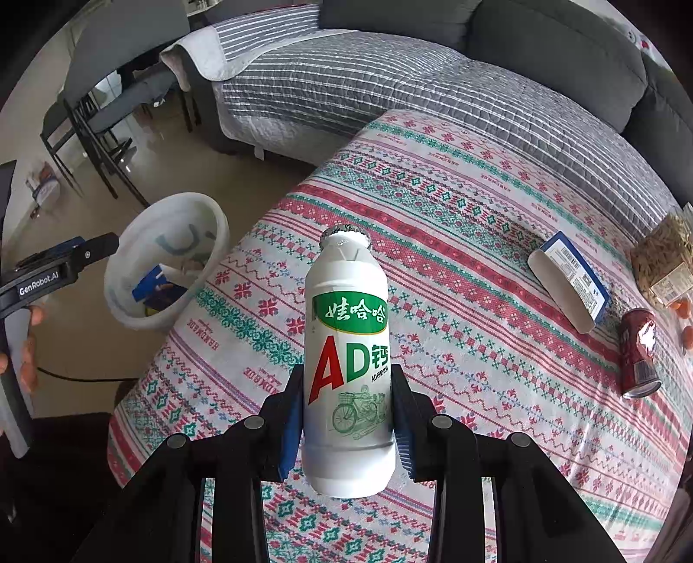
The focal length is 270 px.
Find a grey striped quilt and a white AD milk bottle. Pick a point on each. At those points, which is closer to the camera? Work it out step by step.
Grey striped quilt: at (335, 82), depth ≈ 36.8 cm
White AD milk bottle: at (347, 413), depth ≈ 8.8 cm
Compare the depths: 8.8 < 36.8
Answer: white AD milk bottle
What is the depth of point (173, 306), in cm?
22.4
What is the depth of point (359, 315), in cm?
9.8
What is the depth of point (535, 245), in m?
0.222
